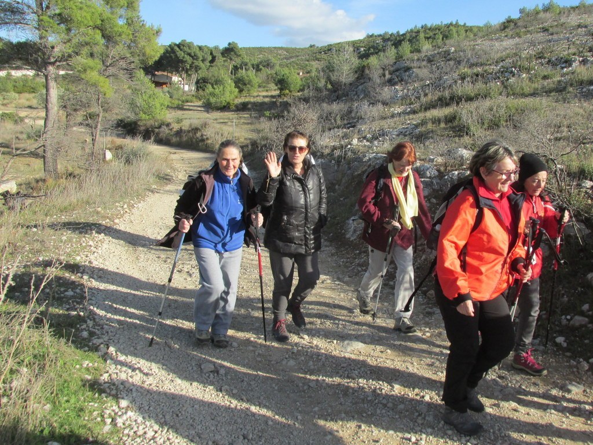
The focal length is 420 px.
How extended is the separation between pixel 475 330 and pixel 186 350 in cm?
260

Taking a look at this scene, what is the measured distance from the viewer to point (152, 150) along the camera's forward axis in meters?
20.4

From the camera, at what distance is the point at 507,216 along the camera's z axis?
2.72m

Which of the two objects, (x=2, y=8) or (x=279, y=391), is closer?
(x=279, y=391)

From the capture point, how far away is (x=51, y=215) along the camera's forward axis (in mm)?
8133

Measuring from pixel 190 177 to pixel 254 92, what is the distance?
4441 cm

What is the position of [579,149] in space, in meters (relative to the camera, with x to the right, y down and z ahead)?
(4.43, -1.15, 6.55)

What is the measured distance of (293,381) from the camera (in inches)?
140

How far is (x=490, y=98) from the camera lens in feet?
36.9

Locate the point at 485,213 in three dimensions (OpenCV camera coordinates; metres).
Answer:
(1.17, -0.06, 2.60)

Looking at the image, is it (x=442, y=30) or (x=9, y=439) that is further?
(x=442, y=30)

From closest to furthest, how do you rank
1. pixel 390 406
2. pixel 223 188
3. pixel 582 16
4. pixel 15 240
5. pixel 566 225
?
1. pixel 390 406
2. pixel 223 188
3. pixel 566 225
4. pixel 15 240
5. pixel 582 16

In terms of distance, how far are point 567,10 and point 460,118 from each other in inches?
791

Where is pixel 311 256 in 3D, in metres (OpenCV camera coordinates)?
(0.15, 0.33, 4.13)

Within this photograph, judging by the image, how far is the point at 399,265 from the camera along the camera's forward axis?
13.9 ft

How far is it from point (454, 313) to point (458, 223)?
0.59 meters

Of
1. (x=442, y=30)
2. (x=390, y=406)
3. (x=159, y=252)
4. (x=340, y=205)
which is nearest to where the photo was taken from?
(x=390, y=406)

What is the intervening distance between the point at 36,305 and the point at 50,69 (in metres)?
14.1

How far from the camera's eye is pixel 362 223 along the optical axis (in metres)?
7.55

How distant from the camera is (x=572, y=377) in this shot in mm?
3475

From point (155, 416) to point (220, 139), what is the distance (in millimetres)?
22794

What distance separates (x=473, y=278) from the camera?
2646 mm

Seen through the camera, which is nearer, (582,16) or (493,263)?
(493,263)
